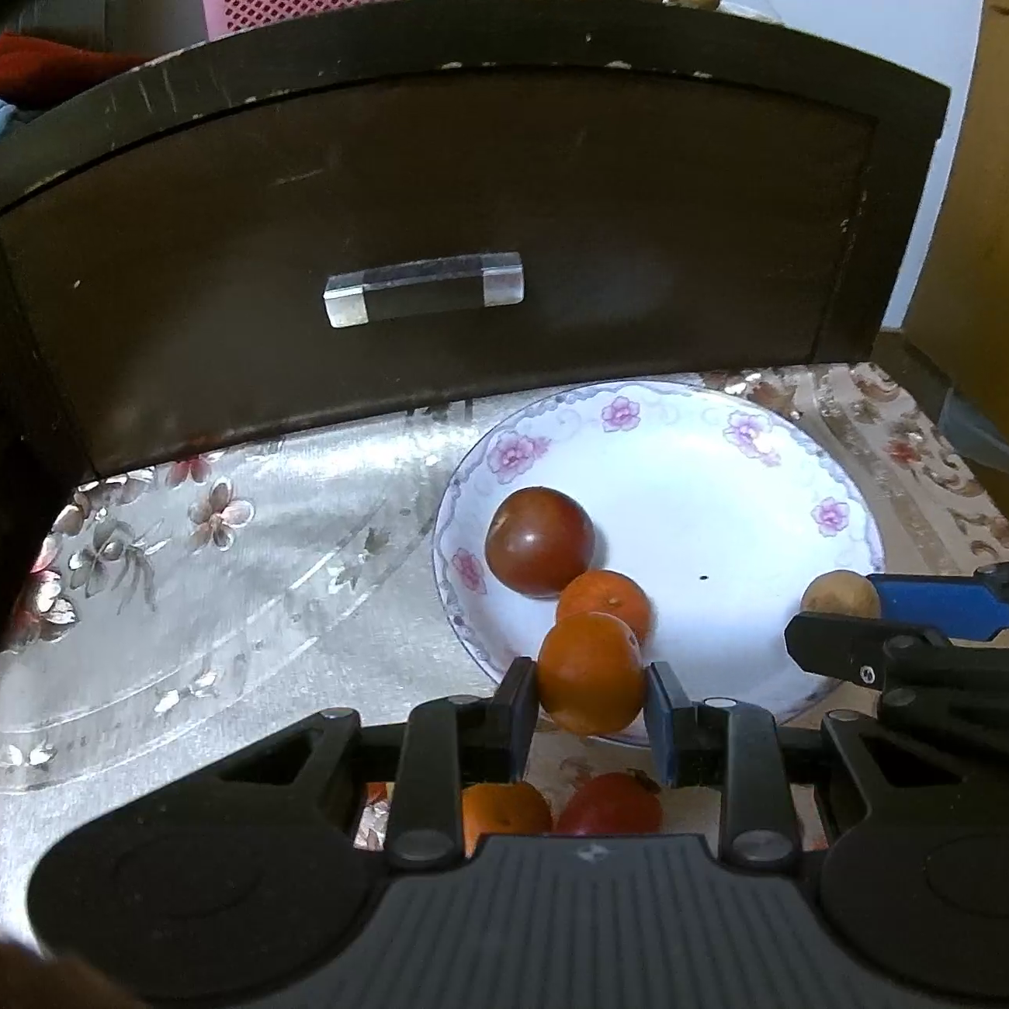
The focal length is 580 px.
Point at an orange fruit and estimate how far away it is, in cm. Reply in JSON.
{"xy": [614, 594], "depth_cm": 19.9}
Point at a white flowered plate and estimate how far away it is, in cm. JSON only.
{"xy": [712, 502], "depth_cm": 26.1}
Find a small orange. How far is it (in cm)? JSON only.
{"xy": [518, 807], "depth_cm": 16.3}
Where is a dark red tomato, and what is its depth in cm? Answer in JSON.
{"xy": [614, 803], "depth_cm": 16.3}
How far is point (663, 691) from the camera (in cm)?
12.2
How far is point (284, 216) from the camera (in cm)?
19.5
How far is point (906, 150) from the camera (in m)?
0.222
